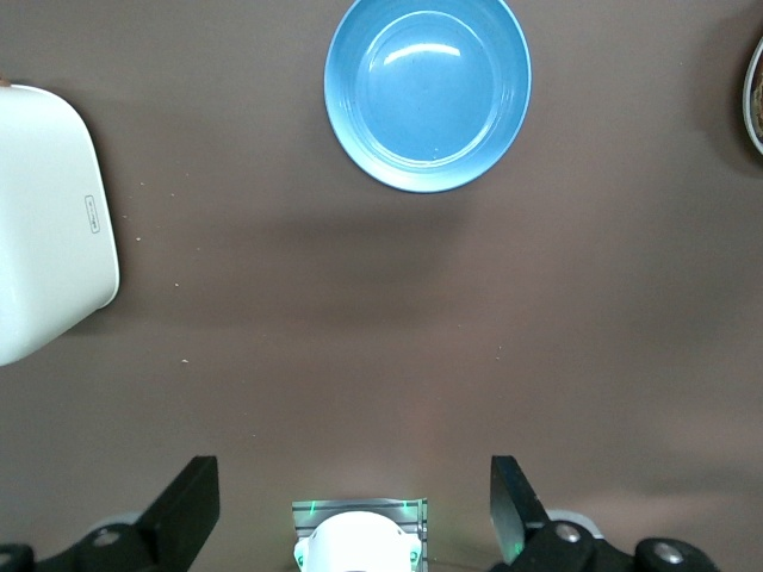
Projected onto the approach axis, the distance from the fingertips to the blue plate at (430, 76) comes to 312 mm.
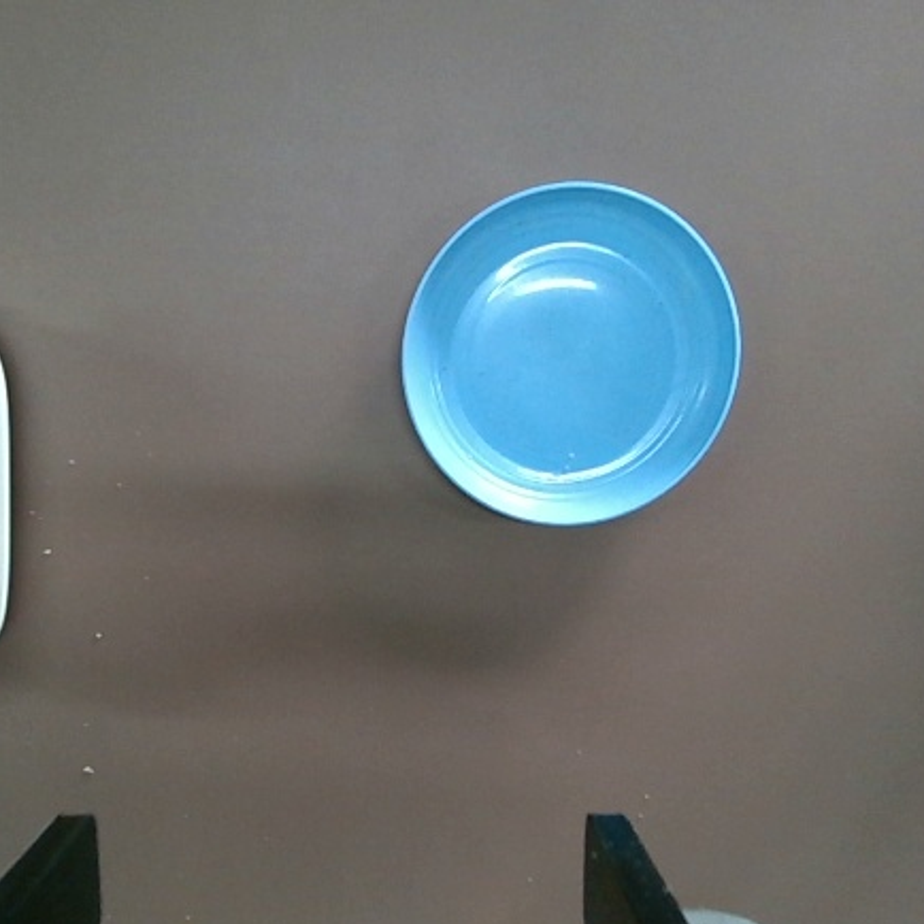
Projected onto the approach axis, the distance from the fingertips to the blue plate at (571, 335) comes to 347 mm.
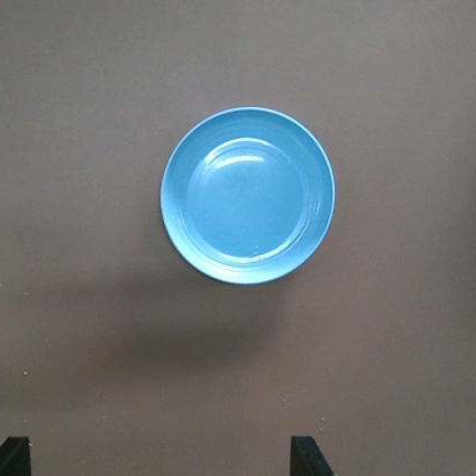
Projected onto the approach axis, the distance from the fingertips to the blue plate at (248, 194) comes to 365 mm.
